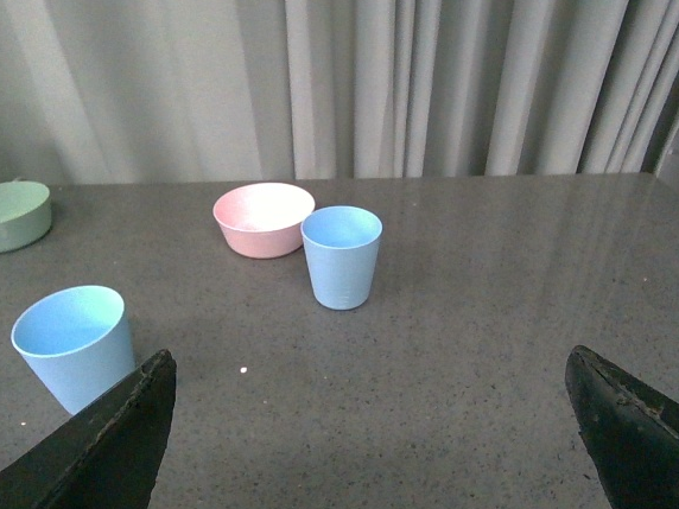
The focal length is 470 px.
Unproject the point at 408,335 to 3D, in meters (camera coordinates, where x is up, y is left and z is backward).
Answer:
(-0.075, -0.064, -0.440)

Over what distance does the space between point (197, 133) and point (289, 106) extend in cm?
14.4

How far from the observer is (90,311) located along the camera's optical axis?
1.230 feet

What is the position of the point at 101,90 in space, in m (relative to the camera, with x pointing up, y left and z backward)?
(0.231, 0.336, -0.655)

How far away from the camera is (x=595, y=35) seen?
1.993 ft

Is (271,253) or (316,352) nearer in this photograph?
(316,352)

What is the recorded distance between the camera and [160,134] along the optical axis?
710 millimetres

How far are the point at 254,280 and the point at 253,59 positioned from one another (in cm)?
31.0

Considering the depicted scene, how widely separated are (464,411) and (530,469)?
0.197 feet

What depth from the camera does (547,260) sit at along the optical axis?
0.540m

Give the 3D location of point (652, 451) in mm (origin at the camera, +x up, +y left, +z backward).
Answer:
(-32, -51, -77)

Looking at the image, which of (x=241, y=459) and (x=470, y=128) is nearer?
(x=241, y=459)

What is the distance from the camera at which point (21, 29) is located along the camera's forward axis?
0.595 meters

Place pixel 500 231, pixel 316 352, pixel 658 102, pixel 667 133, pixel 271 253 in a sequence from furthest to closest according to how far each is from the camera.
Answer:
pixel 667 133 → pixel 658 102 → pixel 500 231 → pixel 271 253 → pixel 316 352

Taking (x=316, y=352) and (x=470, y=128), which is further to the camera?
(x=470, y=128)

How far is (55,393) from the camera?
340 mm

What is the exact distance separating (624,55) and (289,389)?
0.609 metres

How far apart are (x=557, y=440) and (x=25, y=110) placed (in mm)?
779

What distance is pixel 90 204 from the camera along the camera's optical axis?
65.6 cm

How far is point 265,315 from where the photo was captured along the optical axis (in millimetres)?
464

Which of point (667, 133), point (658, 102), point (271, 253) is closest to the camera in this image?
point (271, 253)

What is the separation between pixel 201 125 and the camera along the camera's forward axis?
691 mm

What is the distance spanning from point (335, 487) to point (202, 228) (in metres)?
0.383
